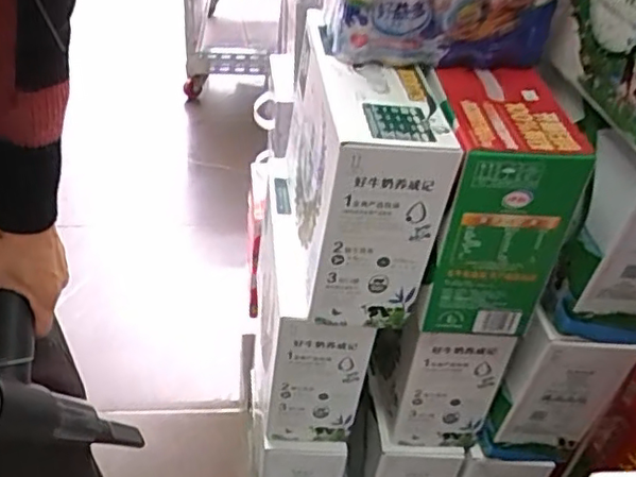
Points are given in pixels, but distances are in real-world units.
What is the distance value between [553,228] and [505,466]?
1.193ft

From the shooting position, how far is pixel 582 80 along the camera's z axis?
2.159ft

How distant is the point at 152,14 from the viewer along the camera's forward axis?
6.182 feet

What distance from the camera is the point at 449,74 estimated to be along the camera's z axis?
68.0 centimetres

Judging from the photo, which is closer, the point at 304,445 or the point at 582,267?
the point at 582,267

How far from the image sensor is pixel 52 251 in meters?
0.528

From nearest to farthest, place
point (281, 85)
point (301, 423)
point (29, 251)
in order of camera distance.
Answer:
point (29, 251) < point (301, 423) < point (281, 85)

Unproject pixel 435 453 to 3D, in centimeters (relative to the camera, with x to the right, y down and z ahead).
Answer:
(14.0, 26.6, 82.7)

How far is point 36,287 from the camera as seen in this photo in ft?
1.702

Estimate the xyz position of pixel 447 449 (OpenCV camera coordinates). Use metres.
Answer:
(0.154, 0.262, 0.828)

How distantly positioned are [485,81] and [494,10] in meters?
0.067

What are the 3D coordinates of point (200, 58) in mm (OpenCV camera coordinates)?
(-365, -537, 1987)

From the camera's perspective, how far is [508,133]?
0.599 metres

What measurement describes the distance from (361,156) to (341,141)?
0.072 ft

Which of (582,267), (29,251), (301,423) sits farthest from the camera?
(301,423)

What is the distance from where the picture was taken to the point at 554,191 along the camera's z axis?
1.949 feet

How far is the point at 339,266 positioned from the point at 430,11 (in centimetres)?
25.4

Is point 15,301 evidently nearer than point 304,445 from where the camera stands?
Yes

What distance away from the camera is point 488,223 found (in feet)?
2.016

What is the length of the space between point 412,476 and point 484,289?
0.316 m

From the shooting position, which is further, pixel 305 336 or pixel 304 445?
pixel 304 445

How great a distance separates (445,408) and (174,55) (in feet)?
4.968

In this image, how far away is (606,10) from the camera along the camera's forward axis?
2.048 ft
